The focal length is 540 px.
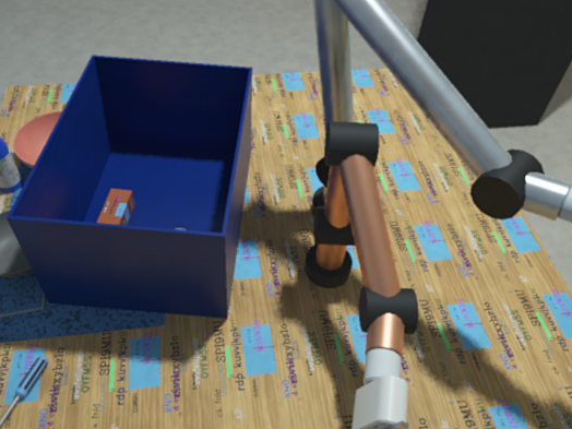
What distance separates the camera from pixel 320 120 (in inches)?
49.11

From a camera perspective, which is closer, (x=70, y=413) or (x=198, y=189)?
(x=70, y=413)

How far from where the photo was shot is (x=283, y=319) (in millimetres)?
902

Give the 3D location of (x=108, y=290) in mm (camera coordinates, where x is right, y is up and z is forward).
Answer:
(-282, -121, 848)

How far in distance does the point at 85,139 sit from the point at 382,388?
2.232 ft

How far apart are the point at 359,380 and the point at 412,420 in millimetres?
93

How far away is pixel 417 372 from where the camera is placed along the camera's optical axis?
85.6cm

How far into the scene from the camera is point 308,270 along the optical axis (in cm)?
94.0

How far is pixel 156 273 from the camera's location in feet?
2.635

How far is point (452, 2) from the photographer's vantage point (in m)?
1.788

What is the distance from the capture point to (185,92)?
103.2 centimetres

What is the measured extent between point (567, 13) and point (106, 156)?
1.676 meters

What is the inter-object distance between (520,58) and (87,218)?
1706mm

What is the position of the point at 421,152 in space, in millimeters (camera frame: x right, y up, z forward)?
(301, 138, 1197)

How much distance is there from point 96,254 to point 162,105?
1.301 feet

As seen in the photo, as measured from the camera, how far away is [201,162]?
112.6 cm

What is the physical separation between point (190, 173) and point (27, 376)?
0.488 m

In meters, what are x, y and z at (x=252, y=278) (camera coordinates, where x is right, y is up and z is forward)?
(-0.059, -0.114, 0.950)

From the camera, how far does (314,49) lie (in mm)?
2591
